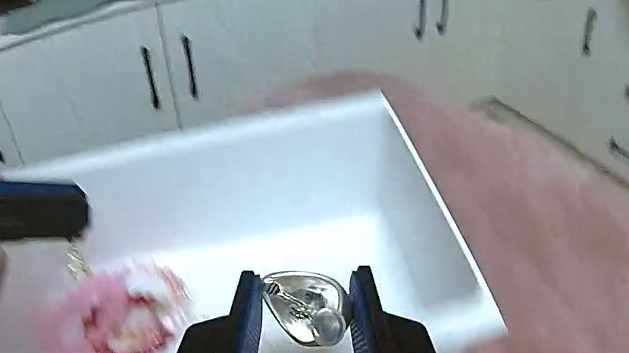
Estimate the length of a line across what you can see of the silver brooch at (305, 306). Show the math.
Actual size ~ 1.9 cm
Edge pixels: (305, 271), (305, 346)
Apparent size = 346 - 271 = 75 px
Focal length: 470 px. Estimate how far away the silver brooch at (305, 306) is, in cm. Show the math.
Depth = focal length * actual size / apparent size = 470 * 1.9 / 75 = 11.9 cm
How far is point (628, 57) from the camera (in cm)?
100.9
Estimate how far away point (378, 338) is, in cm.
9.2
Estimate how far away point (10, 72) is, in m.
0.740
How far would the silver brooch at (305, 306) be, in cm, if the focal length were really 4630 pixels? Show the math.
Depth = focal length * actual size / apparent size = 4630 * 1.9 / 75 = 117.3 cm
